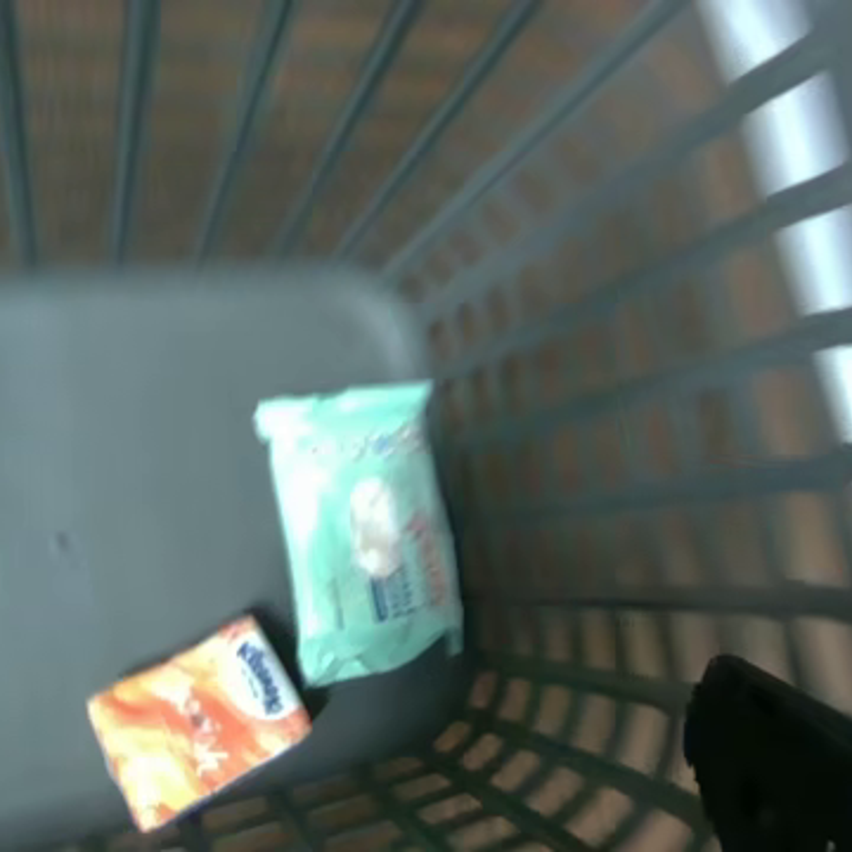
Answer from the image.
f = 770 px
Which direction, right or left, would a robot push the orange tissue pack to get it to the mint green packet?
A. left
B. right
B.
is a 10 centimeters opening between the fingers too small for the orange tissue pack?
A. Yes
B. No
B.
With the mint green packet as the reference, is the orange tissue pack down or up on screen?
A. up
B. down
B.
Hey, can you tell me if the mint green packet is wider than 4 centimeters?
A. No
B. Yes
B.
